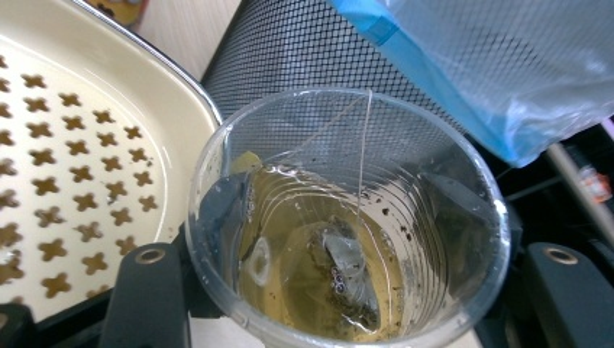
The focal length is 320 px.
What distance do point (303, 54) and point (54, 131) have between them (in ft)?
0.450

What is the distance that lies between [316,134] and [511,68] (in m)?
0.092

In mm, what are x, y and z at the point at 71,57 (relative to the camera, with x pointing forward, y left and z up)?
(128, 96, 48)

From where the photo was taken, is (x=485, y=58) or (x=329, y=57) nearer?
(x=485, y=58)

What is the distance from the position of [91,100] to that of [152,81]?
0.025 metres

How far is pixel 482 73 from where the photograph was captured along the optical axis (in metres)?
0.141

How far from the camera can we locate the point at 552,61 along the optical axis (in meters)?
0.135

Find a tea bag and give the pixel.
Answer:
(349, 268)

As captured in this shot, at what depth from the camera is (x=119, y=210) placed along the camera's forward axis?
11.7 centimetres

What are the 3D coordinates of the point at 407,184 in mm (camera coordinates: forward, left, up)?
(135, -43, -5)

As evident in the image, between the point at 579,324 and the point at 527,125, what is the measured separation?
0.134 metres

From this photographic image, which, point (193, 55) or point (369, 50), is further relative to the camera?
point (193, 55)

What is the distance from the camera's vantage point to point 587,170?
1.225 metres

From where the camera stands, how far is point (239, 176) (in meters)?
0.117

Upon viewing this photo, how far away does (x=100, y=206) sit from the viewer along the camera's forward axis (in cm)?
11.3

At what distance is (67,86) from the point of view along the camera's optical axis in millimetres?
126

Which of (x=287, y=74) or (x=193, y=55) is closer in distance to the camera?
(x=287, y=74)

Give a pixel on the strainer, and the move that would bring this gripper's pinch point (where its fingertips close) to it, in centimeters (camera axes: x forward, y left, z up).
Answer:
[80, 145], offset (0.7, 9.5, 1.7)

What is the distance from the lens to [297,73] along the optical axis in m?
0.206
